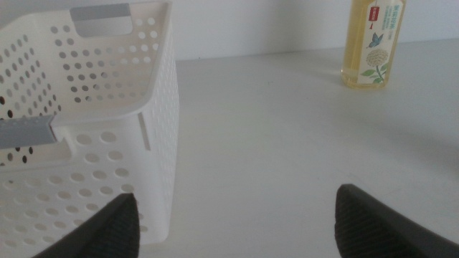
The label at pixel x=384, y=35 — how far ahead of the fingertips along the approach axis? Round it. Write numbers in words.
Answer:
Thirty-four centimetres.
What's the forward offset of the white holey basket at pixel x=90, y=94 from the fingertips along the tool axis? Round it. Write numbers in words.
Answer:
Thirty-four centimetres.
How far sideways must you move the gripper to be aligned with the white holey basket at pixel x=90, y=94? Round it. Write numbers in words.
Answer:
Left by twenty centimetres.
